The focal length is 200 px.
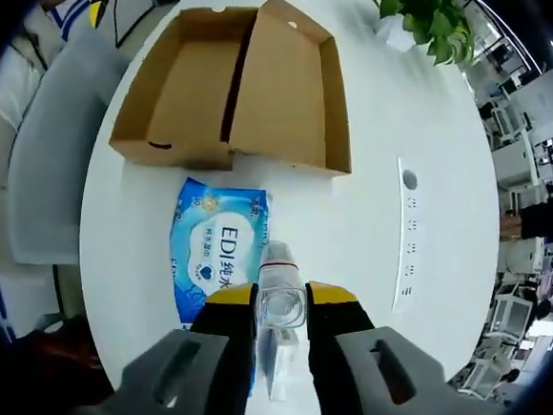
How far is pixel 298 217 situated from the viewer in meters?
0.280

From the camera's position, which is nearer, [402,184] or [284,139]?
[284,139]

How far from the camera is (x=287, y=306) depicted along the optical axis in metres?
0.101

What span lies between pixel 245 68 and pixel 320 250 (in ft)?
0.867

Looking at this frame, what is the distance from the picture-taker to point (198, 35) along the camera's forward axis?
26.8cm

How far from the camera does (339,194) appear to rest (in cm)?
29.3

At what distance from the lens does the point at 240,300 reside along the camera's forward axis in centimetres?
8.7

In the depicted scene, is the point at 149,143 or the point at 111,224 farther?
the point at 111,224

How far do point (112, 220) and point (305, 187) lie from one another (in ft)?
1.006

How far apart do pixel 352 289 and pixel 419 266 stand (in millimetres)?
157

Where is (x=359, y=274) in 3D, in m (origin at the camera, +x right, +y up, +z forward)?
(0.130, -0.107, 0.284)

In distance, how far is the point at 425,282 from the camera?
0.993 ft

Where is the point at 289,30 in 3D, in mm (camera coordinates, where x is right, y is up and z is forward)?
(21, 316, 254)

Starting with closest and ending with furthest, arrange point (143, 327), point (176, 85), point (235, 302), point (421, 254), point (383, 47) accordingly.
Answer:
point (235, 302)
point (143, 327)
point (176, 85)
point (421, 254)
point (383, 47)

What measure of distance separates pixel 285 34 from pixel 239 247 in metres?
0.344

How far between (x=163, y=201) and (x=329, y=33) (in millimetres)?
422

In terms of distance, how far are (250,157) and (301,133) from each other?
0.081 meters

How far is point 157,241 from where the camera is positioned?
9.72 inches

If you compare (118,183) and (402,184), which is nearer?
(118,183)

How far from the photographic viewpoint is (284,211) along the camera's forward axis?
0.278 m

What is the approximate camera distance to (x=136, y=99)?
198 mm

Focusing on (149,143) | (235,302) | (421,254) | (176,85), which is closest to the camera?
(235,302)

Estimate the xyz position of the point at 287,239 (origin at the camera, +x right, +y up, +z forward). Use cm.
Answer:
(1.5, -4.5, 27.4)
